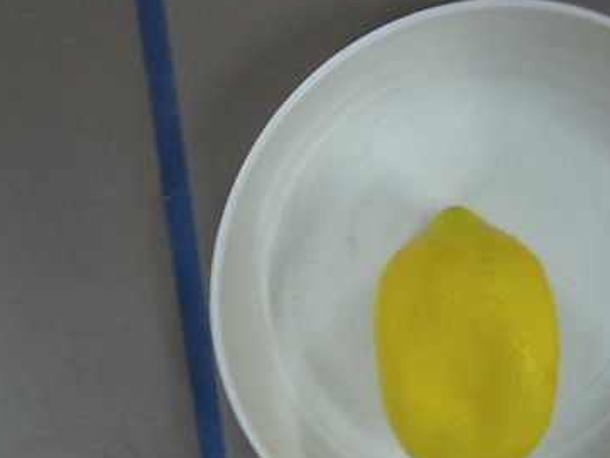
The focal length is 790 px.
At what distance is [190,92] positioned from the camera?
0.924 feet

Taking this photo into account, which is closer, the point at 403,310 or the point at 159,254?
the point at 403,310

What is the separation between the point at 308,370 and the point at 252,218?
0.201ft

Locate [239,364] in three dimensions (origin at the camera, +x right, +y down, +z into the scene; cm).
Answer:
(-2.3, 4.6, 27.0)

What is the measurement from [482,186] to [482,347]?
6.5 cm

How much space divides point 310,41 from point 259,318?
0.100m

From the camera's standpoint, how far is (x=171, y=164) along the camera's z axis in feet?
0.933

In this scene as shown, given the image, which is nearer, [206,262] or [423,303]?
[423,303]

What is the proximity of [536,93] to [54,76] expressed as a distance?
0.557ft

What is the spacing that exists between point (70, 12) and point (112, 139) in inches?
1.78

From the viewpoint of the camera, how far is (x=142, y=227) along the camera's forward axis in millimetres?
287

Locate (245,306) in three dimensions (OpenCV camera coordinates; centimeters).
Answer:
(-2.1, 2.7, 27.5)

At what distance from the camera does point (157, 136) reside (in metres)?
0.283

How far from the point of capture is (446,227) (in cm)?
27.7

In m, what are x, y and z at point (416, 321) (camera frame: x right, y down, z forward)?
(0.037, 0.031, 0.260)

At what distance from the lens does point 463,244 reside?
265 millimetres

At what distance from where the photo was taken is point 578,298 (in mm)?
290

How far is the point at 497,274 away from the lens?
254mm

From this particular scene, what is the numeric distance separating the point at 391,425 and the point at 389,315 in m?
0.039

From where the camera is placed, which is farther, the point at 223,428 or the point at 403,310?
the point at 223,428

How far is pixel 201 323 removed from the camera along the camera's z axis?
0.956 ft
